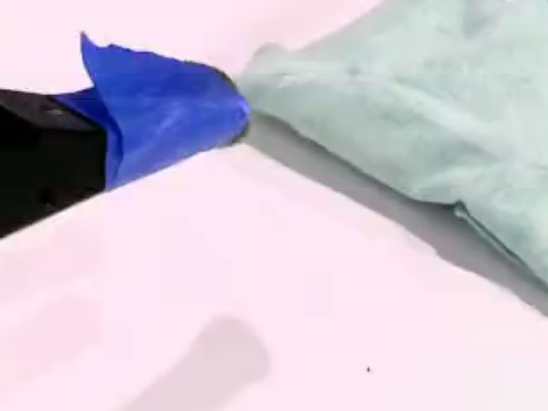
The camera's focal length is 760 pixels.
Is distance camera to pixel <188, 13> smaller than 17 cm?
Nope

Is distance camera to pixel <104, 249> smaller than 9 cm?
Nope

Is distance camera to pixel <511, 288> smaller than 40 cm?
Yep

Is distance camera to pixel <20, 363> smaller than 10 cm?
Nope

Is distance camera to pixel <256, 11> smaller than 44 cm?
Yep

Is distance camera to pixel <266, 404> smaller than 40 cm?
Yep

